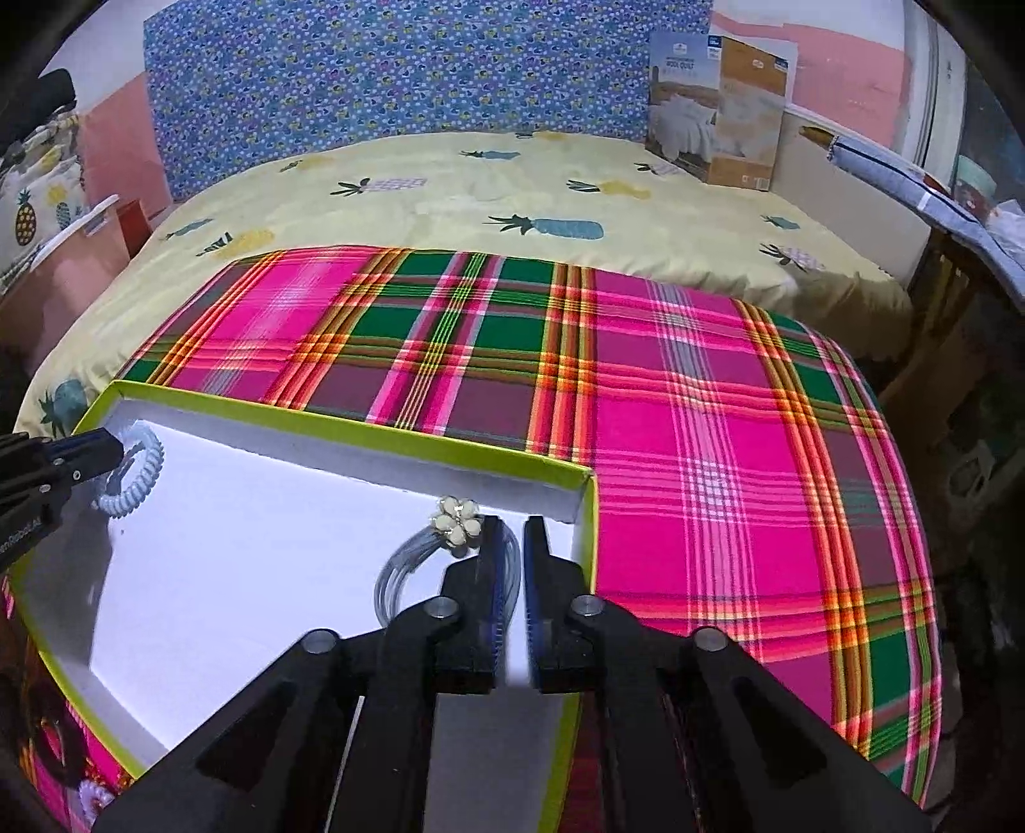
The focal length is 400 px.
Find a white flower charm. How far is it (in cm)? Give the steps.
Position in the image: (457, 521)
Edge pixels: (442, 537), (476, 503)
Span in the image = sqrt((476 - 442)**2 + (537 - 503)**2) = 48 px
Actual span ~ 1.7 cm
Distance = focal length * actual span / span in the image = 400 * 1.7 / 48 = 14.2 cm
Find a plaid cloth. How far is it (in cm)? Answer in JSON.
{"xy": [756, 504], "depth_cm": 15.2}
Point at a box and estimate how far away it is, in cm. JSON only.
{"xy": [268, 525], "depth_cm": 13.5}
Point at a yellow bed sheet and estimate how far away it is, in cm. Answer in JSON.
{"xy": [589, 200], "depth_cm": 61.8}
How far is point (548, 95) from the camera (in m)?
0.95
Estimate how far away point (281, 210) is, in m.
0.60
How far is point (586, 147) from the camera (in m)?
0.98
